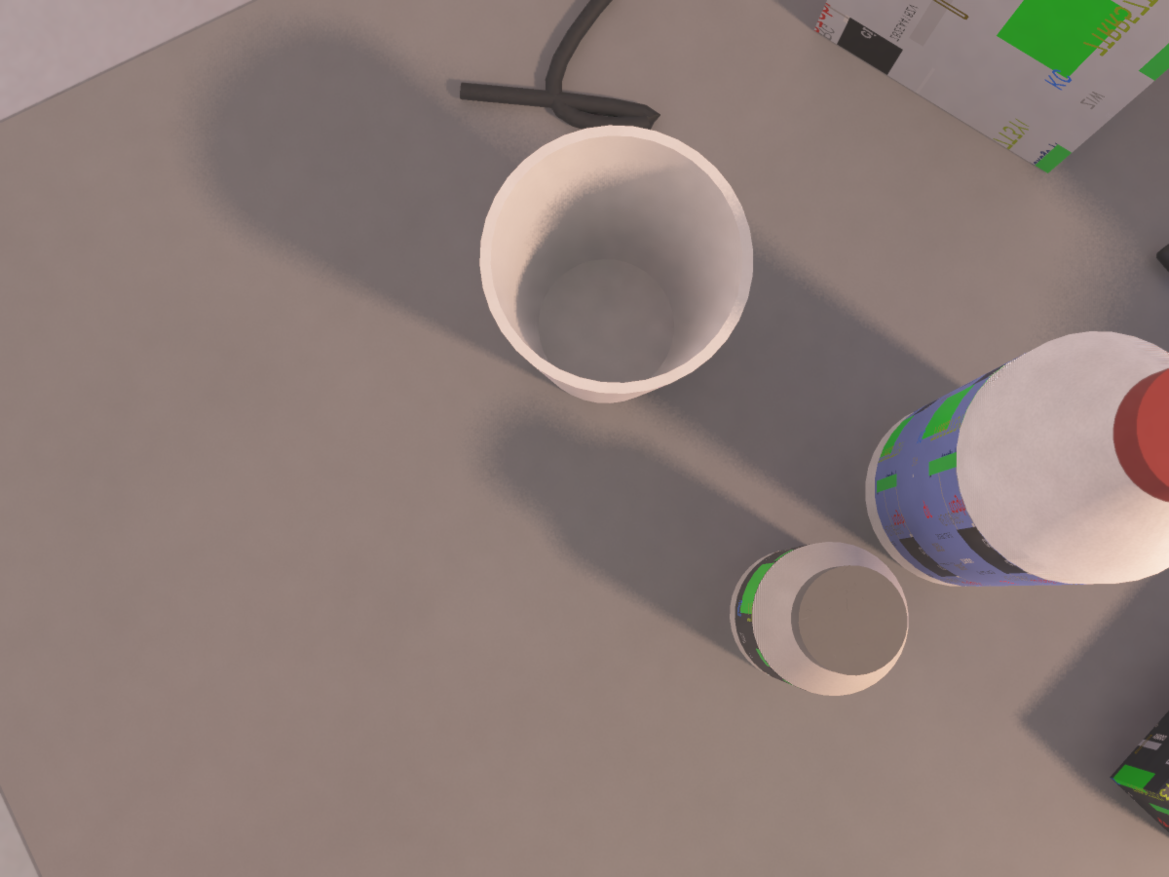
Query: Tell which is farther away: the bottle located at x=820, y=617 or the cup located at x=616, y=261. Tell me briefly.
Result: The cup sits farther back.
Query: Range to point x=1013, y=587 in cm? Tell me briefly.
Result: Maybe 48.5 cm.
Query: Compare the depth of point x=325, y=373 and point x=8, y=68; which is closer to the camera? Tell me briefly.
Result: That's point x=325, y=373.
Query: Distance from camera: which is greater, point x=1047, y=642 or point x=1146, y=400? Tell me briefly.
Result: It's point x=1047, y=642.
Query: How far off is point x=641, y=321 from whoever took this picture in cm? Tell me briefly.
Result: Roughly 48.9 cm.
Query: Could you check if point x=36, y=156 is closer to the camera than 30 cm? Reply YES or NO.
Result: NO
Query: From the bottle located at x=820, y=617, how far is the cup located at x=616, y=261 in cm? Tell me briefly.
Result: The distance is about 16.2 cm.
